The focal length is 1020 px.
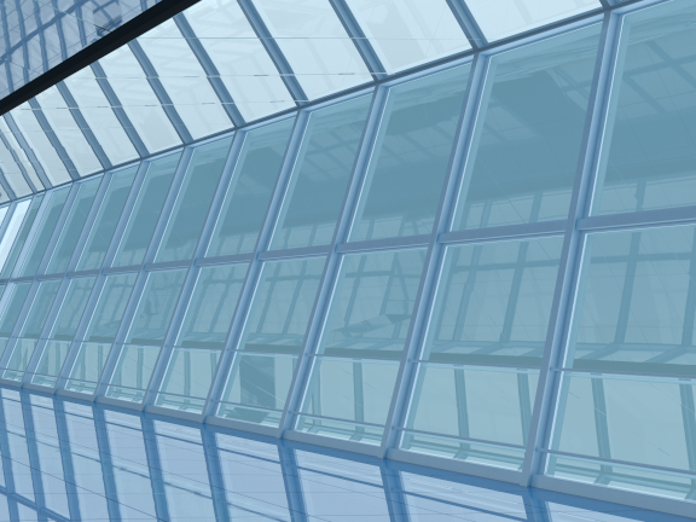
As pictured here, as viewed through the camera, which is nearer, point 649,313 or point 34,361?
point 34,361

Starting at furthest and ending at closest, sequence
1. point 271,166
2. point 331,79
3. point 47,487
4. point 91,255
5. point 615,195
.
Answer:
point 615,195
point 271,166
point 91,255
point 331,79
point 47,487

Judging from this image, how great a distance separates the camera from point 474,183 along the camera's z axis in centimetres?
5040

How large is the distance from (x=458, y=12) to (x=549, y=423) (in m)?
3.70

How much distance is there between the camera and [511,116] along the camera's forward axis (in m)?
52.6

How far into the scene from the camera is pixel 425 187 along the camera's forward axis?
1898 inches

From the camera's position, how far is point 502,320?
50.3 m

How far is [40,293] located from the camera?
3912 centimetres

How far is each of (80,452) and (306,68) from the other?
494 cm

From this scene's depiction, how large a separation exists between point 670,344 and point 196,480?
51028 millimetres

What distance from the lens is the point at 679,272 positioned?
186 ft

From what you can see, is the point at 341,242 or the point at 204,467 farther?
the point at 341,242

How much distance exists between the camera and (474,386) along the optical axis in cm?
4858

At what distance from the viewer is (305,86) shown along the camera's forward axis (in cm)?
1329

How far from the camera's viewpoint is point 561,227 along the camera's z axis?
10110 millimetres

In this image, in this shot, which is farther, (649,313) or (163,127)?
(649,313)

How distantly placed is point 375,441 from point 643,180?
2214 cm

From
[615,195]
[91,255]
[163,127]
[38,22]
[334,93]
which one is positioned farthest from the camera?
[615,195]

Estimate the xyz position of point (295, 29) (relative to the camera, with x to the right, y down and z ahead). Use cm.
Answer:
(-48, -215, 952)

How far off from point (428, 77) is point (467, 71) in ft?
8.71

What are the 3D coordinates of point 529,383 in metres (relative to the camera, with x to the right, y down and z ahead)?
(8.23, 5.27, 50.95)

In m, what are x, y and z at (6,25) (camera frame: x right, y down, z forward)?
(-3.21, -2.15, 9.21)

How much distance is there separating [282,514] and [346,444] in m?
5.00
